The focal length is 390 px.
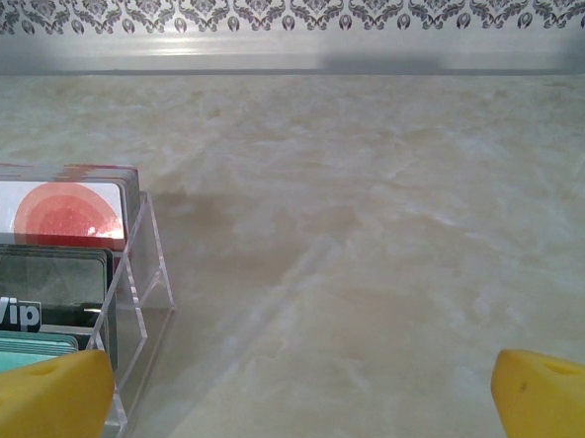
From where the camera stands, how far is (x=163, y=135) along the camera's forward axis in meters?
0.341

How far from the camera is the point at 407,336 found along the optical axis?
0.191 meters

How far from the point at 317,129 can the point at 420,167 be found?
9.4 cm

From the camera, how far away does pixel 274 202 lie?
0.884 ft

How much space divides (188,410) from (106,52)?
427mm

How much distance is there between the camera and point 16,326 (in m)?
0.164

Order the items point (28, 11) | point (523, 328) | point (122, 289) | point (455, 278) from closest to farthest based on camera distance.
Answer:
point (122, 289)
point (523, 328)
point (455, 278)
point (28, 11)

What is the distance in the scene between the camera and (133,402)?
0.175 meters

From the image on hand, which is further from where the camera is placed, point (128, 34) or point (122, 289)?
point (128, 34)

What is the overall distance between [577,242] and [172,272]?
24.4 cm

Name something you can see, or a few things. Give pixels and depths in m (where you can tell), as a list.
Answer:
- dark card (44, 289): 0.162 m
- clear tiered stand (133, 300)
- teal card (26, 343): 0.143 m
- red-orange card (69, 208): 0.171 m

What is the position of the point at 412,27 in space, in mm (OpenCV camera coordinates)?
(123, -197, 395)

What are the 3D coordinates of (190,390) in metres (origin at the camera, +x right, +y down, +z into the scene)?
(-0.047, 0.079, 0.179)

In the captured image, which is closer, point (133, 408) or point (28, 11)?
point (133, 408)

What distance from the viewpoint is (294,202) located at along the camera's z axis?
26.8 cm

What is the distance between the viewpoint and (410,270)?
221 millimetres

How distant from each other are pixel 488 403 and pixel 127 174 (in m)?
0.189

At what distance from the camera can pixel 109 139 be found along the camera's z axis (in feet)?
1.121
